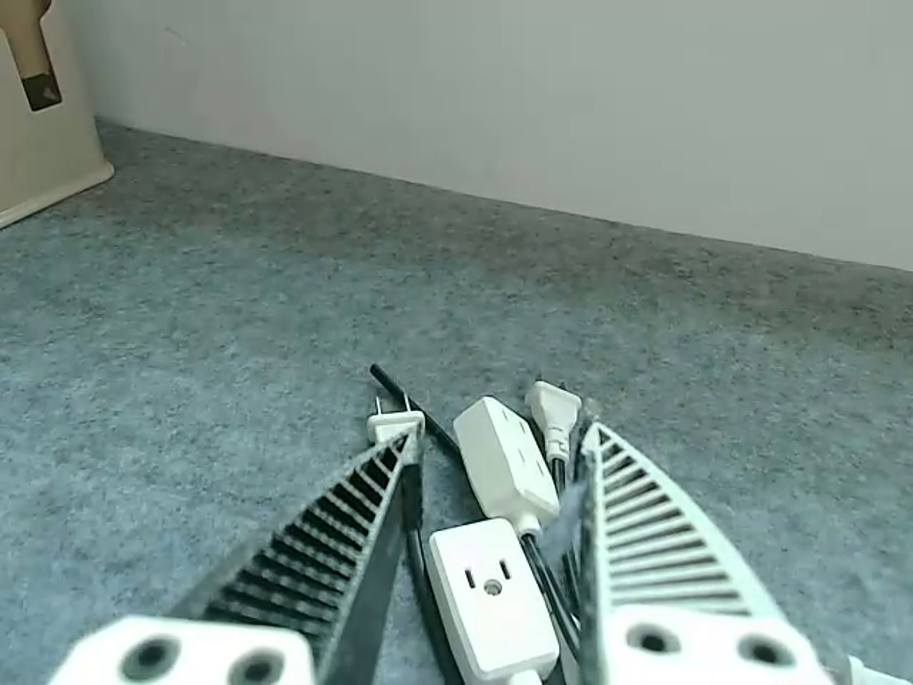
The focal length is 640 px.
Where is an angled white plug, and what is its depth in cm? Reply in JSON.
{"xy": [492, 607], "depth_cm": 18.5}
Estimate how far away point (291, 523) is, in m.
0.10
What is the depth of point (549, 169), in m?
0.44
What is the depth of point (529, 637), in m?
0.18
